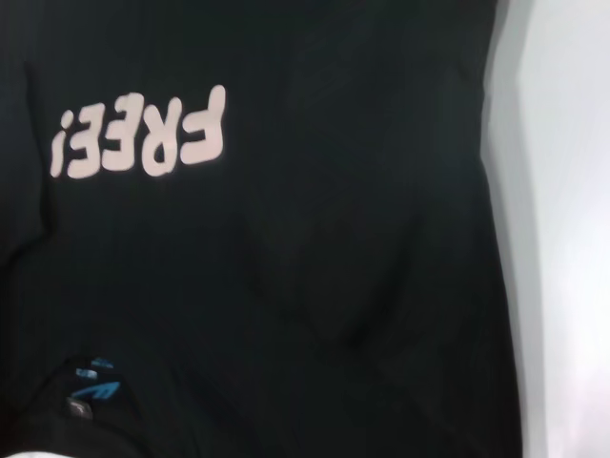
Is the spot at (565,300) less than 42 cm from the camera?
yes
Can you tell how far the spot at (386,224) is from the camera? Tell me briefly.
Roughly 27.0 cm from the viewpoint.
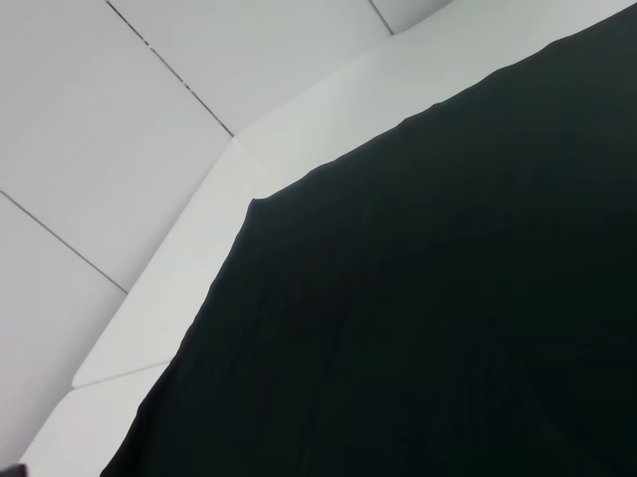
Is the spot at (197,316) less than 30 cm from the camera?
no
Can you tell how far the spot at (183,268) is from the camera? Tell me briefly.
Roughly 84.6 cm from the viewpoint.
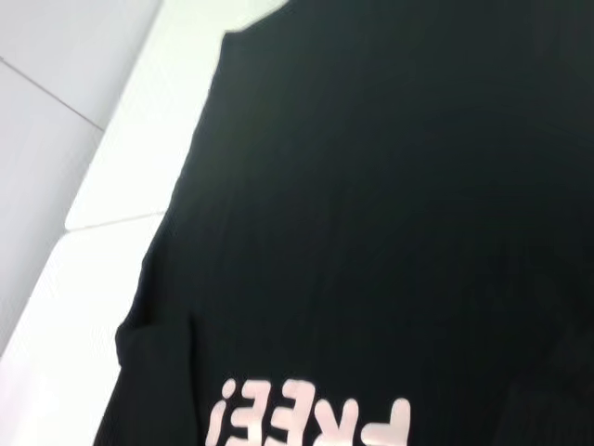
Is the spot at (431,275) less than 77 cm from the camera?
yes
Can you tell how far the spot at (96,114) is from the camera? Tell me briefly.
Roughly 90.0 cm from the viewpoint.
